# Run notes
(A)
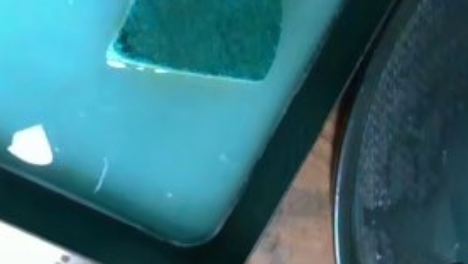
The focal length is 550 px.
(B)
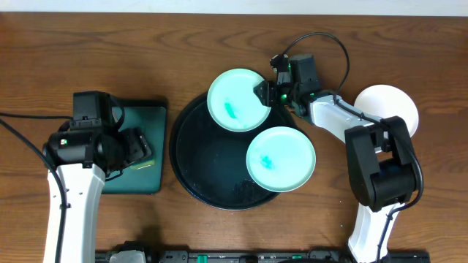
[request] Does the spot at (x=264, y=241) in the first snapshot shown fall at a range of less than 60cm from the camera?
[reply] Yep.
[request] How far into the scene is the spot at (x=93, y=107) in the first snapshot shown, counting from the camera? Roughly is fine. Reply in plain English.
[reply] Estimated at 24cm.
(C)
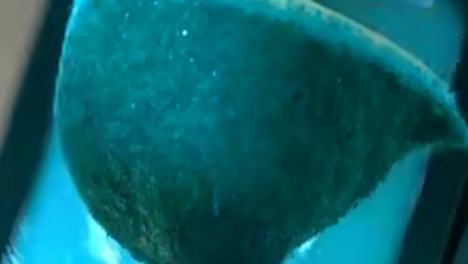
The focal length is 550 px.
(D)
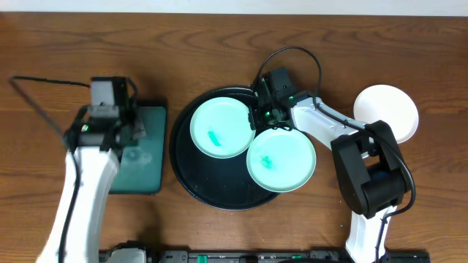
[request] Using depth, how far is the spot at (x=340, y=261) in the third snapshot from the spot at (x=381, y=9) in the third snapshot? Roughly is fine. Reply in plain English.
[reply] It's about 12cm.
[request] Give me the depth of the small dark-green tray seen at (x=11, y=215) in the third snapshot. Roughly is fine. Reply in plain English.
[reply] It's about 26cm away.
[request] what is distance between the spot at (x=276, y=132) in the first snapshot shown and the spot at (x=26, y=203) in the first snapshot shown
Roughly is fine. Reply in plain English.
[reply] It comes to 11cm.
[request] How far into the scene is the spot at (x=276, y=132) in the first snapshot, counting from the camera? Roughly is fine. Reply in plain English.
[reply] The spot at (x=276, y=132) in the first snapshot sits about 25cm away.
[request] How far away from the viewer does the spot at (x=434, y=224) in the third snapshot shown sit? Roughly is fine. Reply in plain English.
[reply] 24cm.
